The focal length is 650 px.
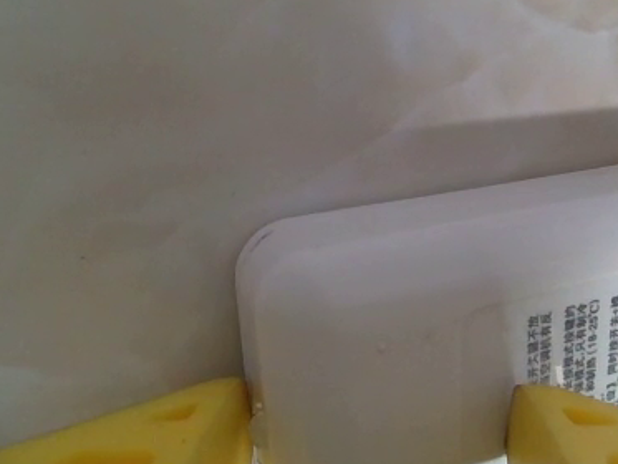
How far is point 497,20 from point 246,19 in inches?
1.51

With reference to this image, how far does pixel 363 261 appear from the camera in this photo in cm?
8.2

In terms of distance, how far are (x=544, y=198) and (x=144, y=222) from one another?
5.6cm

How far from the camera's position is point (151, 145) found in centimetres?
8.5

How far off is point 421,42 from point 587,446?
5.7 cm

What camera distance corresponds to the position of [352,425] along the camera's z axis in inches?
3.36

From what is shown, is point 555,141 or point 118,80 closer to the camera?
point 118,80

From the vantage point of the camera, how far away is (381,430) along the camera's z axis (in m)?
0.087

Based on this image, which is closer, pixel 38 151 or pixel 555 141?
pixel 38 151

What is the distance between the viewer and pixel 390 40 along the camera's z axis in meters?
0.090

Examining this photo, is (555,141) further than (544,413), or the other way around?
(555,141)

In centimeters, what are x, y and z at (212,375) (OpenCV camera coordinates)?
(-1.3, 2.0, 9.7)

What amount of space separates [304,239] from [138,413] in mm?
29

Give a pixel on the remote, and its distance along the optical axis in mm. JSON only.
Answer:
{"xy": [521, 304], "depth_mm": 88}

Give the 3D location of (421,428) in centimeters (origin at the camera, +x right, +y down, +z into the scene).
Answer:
(1.5, 2.6, 8.9)

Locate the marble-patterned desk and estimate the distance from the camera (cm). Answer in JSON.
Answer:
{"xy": [189, 22], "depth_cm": 8.2}

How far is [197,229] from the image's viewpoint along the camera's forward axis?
9.0 cm

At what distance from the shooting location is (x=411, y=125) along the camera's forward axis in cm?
9.5

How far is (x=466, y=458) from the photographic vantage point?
0.093 meters
